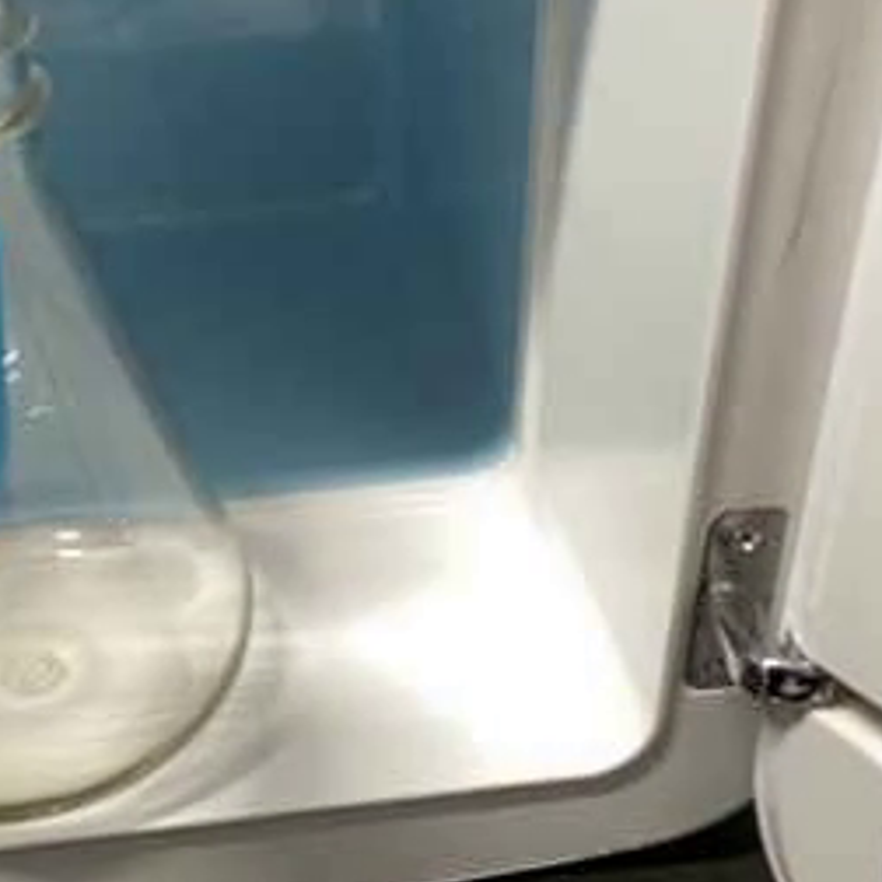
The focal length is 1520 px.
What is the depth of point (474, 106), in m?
0.311
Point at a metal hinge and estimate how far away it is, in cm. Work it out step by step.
Location: (736, 649)
Edges: (761, 509), (761, 701)
Apparent size = 701 - 509 = 192 px
Physical size: about 2.8 cm
Depth = focal length * physical size / apparent size = 1520 * 2.8 / 192 = 22.2 cm
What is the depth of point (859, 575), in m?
0.204
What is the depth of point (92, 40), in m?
0.374
